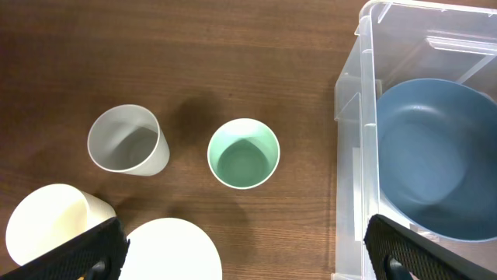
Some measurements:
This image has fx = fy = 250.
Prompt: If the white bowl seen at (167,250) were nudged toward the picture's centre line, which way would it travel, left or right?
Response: right

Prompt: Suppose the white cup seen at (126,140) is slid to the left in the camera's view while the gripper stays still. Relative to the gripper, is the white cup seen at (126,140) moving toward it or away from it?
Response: away from it

